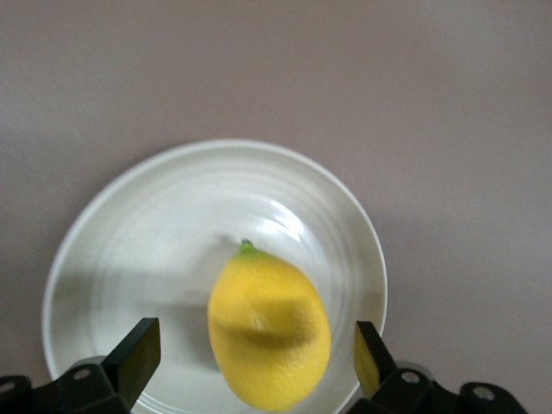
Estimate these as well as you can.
Edge to edge, the lemon @ [269, 332] spans three inches.
The beige plate @ [129, 241] lies at a distance from the lemon @ [269, 332] of about four inches.
Checking the beige plate @ [129, 241] against the lemon @ [269, 332], the one with less depth is the lemon.
